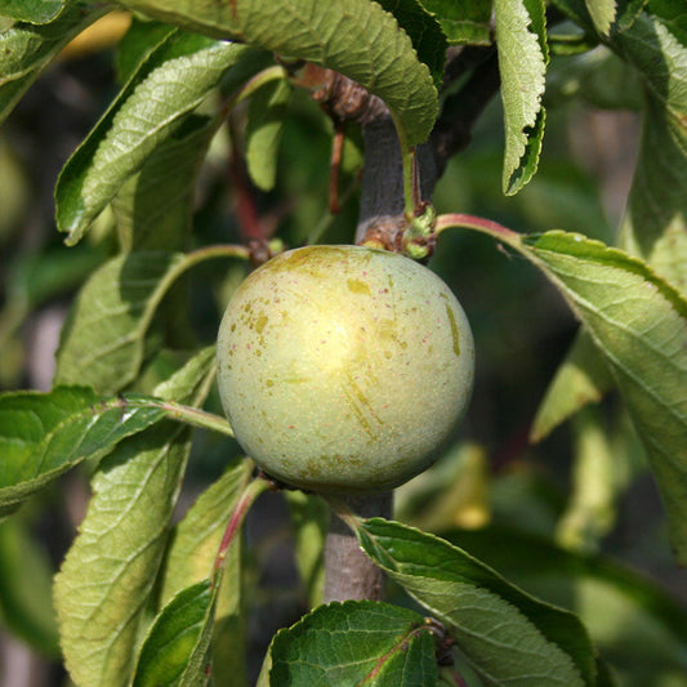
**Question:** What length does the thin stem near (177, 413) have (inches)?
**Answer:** 0.9 in

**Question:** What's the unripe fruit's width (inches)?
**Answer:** 1.5 in

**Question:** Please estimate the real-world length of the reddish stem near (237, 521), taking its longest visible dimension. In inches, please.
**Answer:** 0.8 in

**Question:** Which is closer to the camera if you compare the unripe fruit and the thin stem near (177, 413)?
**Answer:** the unripe fruit

